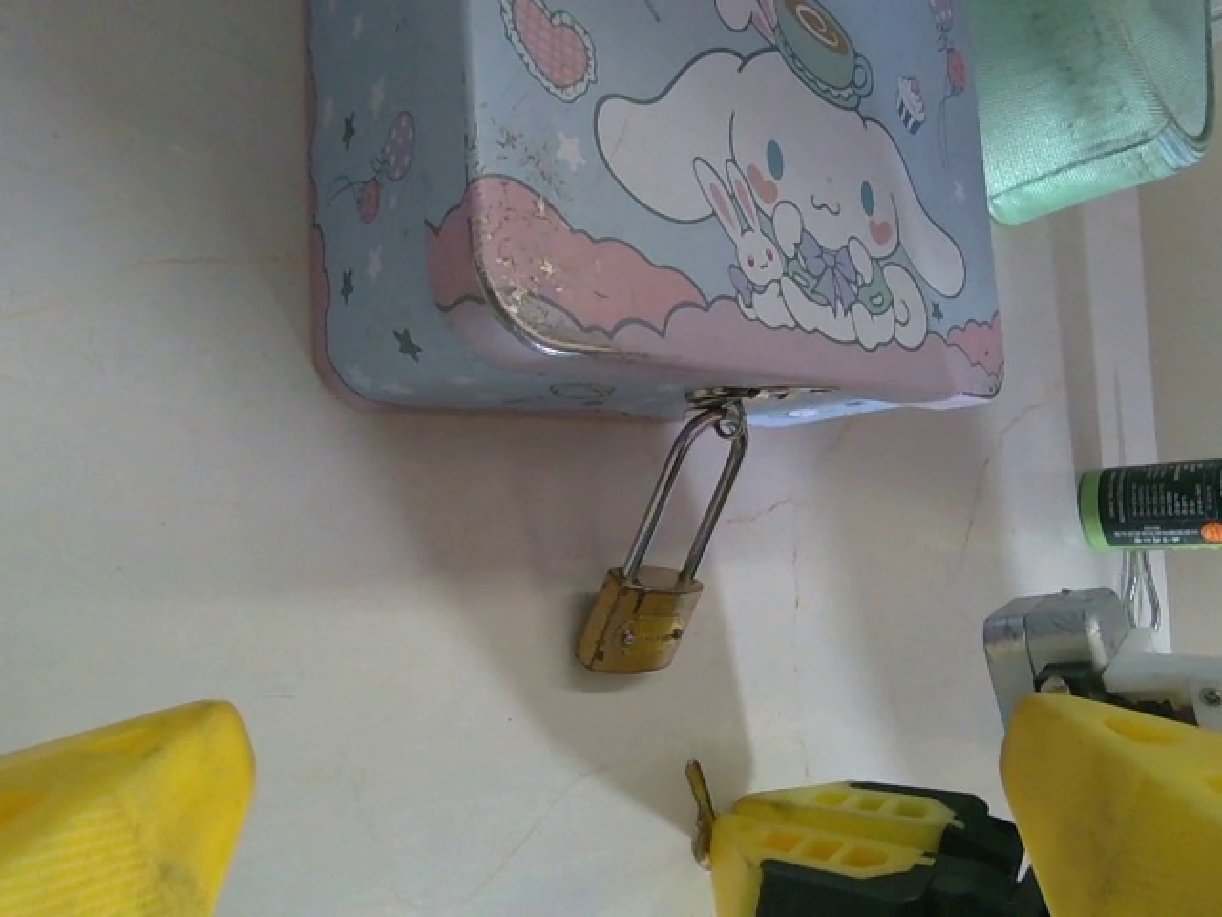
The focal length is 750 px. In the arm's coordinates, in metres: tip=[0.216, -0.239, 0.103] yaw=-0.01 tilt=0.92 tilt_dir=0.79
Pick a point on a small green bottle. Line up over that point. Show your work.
Small green bottle: at (1156, 503)
Spot straight below the gripper: (340, 673)
Gap right in the image ≈ 0.438 m
Gap up in the image ≈ 0.057 m
Image right, in the arm's axes = (cos(yaw), sin(yaw)) = (cos(-0.01), sin(-0.01)) = (1.000, -0.010)
Image up, in the arm's axes = (-sin(yaw), cos(yaw)) = (0.010, 1.000)
Move = gap right * image right + gap up * image up = 0.438 * (1.000, -0.010) + 0.057 * (0.010, 1.000) = (0.439, 0.053) m
New position = tip + move = (0.216, -0.239) + (0.439, 0.053) = (0.655, -0.186) m
Distance to move = sqrt(0.439^2 + 0.053^2) = 0.442 m
Already lined up (within 0.02 m)? 0.442 >= 0.02, so no
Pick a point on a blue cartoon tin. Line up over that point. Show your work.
Blue cartoon tin: at (650, 172)
Spot straight below the gripper: (340, 673)
Gap right in the image ≈ 0.018 m
Gap up in the image ≈ 0.088 m
Image right, in the arm's axes = (cos(yaw), sin(yaw)) = (cos(-0.01), sin(-0.01)) = (1.000, -0.010)
Image up, in the arm's axes = (-sin(yaw), cos(yaw)) = (0.010, 1.000)
Move = gap right * image right + gap up * image up = 0.018 * (1.000, -0.010) + 0.088 * (0.010, 1.000) = (0.019, 0.088) m
New position = tip + move = (0.216, -0.239) + (0.019, 0.088) = (0.235, -0.151) m
Distance to move = sqrt(0.019^2 + 0.088^2) = 0.090 m
Already lined up (within 0.02 m)? 0.090 >= 0.02, so no
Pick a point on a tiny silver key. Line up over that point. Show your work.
Tiny silver key: at (703, 807)
Spot straight below the gripper: (340, 673)
Gap right in the image ≈ 0.109 m
Gap up in the image ≈ -0.048 m
Image right, in the arm's axes = (cos(yaw), sin(yaw)) = (cos(-0.01), sin(-0.01)) = (1.000, -0.010)
Image up, in the arm's axes = (-sin(yaw), cos(yaw)) = (0.010, 1.000)
Move = gap right * image right + gap up * image up = 0.109 * (1.000, -0.010) + (-0.048) * (0.010, 1.000) = (0.109, -0.049) m
New position = tip + move = (0.216, -0.239) + (0.109, -0.049) = (0.325, -0.288) m
Distance to move = sqrt(0.109^2 + (-0.049)^2) = 0.120 m
Already lined up (within 0.02 m)? 0.120 >= 0.02, so no
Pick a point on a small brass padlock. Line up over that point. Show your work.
Small brass padlock: at (640, 623)
Spot straight below the gripper: (340, 673)
Gap right in the image ≈ 0.068 m
Gap up in the image ≈ 0.008 m
Image right, in the arm's axes = (cos(yaw), sin(yaw)) = (cos(-0.01), sin(-0.01)) = (1.000, -0.010)
Image up, in the arm's axes = (-sin(yaw), cos(yaw)) = (0.010, 1.000)
Move = gap right * image right + gap up * image up = 0.068 * (1.000, -0.010) + 0.008 * (0.010, 1.000) = (0.068, 0.007) m
New position = tip + move = (0.216, -0.239) + (0.068, 0.007) = (0.284, -0.232) m
Distance to move = sqrt(0.068^2 + 0.007^2) = 0.068 m
Already lined up (within 0.02 m)? 0.068 >= 0.02, so no
